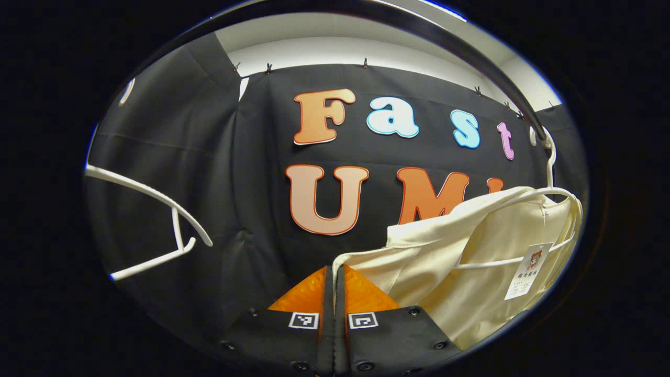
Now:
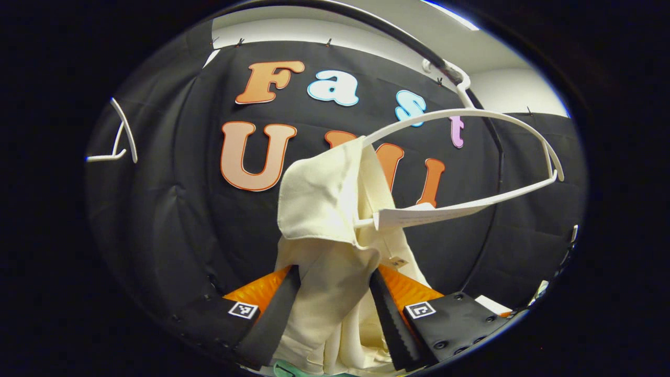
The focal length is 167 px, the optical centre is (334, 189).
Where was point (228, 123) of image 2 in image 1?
[291, 166]
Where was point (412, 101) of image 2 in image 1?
[465, 121]
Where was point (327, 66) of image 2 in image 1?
[377, 93]
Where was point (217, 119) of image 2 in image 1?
[276, 161]
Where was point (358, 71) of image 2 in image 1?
[408, 95]
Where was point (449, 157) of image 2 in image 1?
[505, 172]
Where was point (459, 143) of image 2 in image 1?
[511, 155]
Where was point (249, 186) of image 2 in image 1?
[324, 231]
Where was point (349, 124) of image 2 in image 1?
[416, 158]
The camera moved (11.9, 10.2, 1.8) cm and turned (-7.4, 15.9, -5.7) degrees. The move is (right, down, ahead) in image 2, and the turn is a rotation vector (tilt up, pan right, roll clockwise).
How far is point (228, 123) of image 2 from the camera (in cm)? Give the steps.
Match in image 1: (291, 166)
Lens distortion: too large to triangulate
Estimated depth ≈ 57.5 cm
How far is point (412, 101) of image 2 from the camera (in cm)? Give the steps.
Match in image 1: (465, 121)
Lens distortion: too large to triangulate
Estimated depth ≈ 69.4 cm
